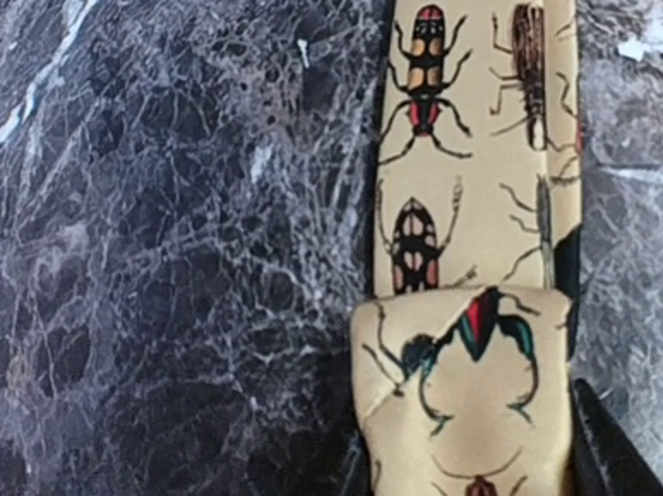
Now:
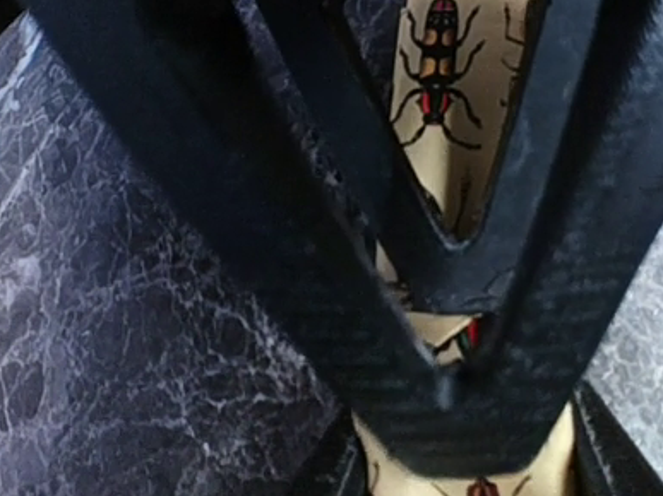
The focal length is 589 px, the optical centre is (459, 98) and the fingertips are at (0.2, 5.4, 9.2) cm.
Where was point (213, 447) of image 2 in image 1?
[260, 401]
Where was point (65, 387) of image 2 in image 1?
[112, 349]
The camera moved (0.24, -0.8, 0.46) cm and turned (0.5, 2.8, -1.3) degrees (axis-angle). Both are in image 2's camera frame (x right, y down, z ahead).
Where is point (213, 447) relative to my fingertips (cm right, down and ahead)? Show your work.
In image 1: (260, 401)
Lens distortion: too large to triangulate
Estimated depth ~ 9.2 cm
Right of the camera ~ -4.7 cm
Down from the camera ~ 6.7 cm
Offset = (right, down, depth) - fingertips = (-4.7, 6.7, 9.2) - (0.2, 5.4, 9.2) = (-4.9, 1.3, 0.0) cm
Between the fingers? maybe
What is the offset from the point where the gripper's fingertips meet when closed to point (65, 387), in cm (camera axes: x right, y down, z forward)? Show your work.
In image 1: (112, 349)
Lens distortion: too large to triangulate
Estimated depth ~ 9.5 cm
Right of the camera ~ -8.4 cm
Down from the camera ~ 6.1 cm
Offset = (right, down, depth) - fingertips = (-8.4, 6.1, 9.5) - (0.2, 5.4, 9.2) = (-8.6, 0.7, 0.3) cm
Between the fingers? no
